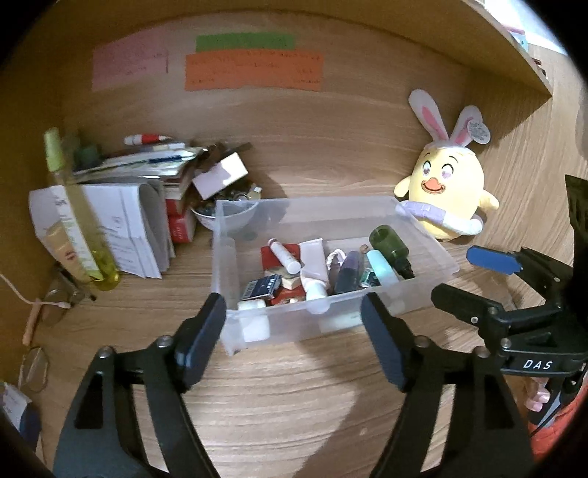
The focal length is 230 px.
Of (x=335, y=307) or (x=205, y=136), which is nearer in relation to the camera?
(x=335, y=307)

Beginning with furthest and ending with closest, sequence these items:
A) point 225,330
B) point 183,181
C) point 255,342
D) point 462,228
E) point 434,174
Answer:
point 434,174
point 462,228
point 183,181
point 255,342
point 225,330

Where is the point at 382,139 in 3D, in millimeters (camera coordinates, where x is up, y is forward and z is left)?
(179, 365, -164)

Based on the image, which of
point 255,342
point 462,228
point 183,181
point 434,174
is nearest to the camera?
point 255,342

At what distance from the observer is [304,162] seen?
1.217 ft

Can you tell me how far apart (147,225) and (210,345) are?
7.53 inches

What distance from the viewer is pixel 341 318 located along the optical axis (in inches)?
7.77

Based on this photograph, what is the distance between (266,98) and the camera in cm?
29.2

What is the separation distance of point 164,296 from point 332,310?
19.8 centimetres

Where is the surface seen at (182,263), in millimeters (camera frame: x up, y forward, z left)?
(-35, 284, 152)

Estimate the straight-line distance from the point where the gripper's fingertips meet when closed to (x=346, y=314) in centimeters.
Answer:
8.7

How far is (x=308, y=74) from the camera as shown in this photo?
0.911 ft

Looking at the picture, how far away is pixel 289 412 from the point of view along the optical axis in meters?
0.154

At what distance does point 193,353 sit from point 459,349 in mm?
288

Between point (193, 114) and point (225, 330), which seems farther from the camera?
point (193, 114)

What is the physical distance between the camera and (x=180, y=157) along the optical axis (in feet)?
0.755

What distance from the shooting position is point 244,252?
0.308 meters

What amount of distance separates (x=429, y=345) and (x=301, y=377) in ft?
0.500

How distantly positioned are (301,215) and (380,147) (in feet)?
0.709

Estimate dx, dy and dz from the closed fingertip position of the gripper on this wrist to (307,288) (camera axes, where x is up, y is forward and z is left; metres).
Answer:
(-0.013, 0.079, -0.013)

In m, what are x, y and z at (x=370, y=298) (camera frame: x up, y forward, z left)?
(-0.030, 0.104, -0.038)

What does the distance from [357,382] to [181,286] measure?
22.7cm

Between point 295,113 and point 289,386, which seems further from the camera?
point 295,113

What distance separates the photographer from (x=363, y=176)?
40.7 centimetres

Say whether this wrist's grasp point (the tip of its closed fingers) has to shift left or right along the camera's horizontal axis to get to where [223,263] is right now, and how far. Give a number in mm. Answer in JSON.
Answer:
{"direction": "left", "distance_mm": 67}

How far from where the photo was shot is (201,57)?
0.229m

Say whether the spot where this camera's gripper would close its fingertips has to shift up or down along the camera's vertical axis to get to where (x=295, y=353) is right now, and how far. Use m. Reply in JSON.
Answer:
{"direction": "down", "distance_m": 0.080}
